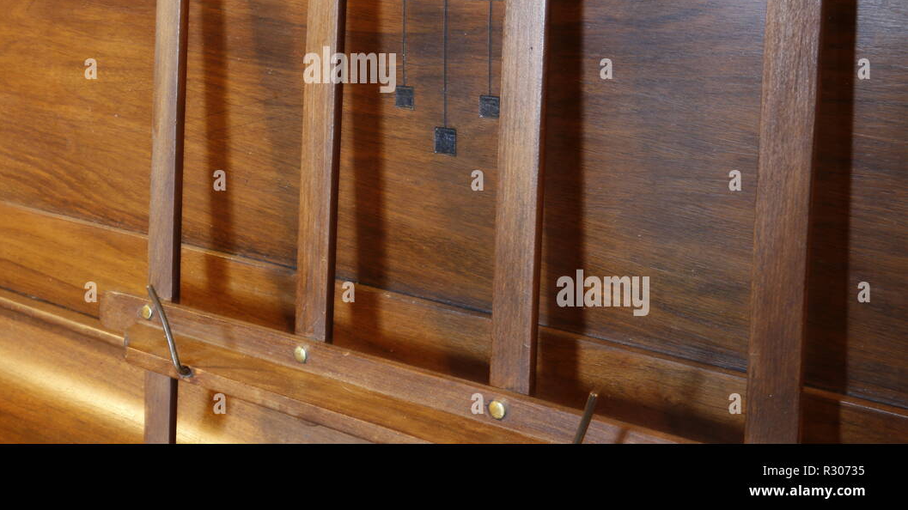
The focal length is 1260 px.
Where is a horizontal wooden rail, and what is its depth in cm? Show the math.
Pixel: (348, 373)
Edge pixels: (102, 319), (683, 440)
Apparent size = √((683 − 102)² + (440 − 319)²) = 593 px
Physical size ≈ 35.9 cm
Depth = focal length × physical size ÷ apparent size = 1260 × 35.9 ÷ 593 = 76.3 cm
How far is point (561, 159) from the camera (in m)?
0.759
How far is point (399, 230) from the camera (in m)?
0.825
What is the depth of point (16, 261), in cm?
104.6
